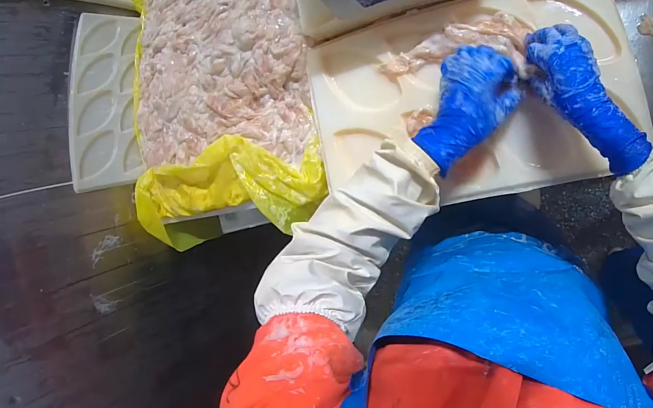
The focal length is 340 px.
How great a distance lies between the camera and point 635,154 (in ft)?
0.714

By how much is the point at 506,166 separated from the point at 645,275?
0.234 metres

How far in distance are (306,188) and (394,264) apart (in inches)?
11.22

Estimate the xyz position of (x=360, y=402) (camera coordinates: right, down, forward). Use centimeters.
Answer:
(1.9, 14.6, 21.6)

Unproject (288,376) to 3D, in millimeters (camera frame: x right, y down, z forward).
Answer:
(-35, 130, 231)

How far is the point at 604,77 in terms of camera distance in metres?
0.297

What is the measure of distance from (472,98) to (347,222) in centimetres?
19.5

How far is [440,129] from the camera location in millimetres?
351

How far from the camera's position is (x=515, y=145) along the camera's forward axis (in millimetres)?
388

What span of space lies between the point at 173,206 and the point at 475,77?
27.91 inches

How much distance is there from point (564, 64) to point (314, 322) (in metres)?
0.369

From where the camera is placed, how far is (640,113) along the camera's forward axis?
27.8 centimetres

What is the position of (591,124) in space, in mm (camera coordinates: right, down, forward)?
(263, -87, 253)

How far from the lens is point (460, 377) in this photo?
0.628ft

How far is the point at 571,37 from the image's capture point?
0.272m

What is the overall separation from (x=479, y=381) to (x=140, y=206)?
82.6cm

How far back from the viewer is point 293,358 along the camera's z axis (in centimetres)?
24.7

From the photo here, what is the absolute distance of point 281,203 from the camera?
1.919ft
